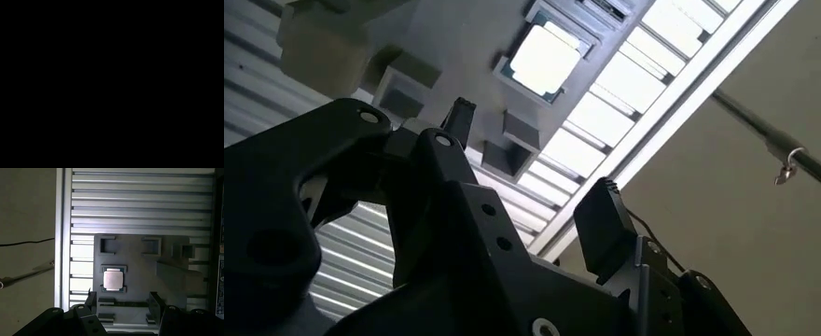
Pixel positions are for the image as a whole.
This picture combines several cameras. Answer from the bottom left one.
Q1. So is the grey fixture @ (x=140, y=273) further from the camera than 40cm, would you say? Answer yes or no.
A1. No

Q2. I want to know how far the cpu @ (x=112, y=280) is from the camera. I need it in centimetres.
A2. Roughly 30.1cm

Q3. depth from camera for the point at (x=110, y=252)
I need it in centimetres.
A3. Roughly 31.4cm

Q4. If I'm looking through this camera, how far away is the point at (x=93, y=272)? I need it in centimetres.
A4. Roughly 31.6cm

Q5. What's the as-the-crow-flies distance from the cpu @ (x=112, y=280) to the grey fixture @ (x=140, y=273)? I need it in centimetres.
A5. Roughly 6.5cm

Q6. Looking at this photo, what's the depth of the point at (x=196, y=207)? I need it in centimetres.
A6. Roughly 31.4cm

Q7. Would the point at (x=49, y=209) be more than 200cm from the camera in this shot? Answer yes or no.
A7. No

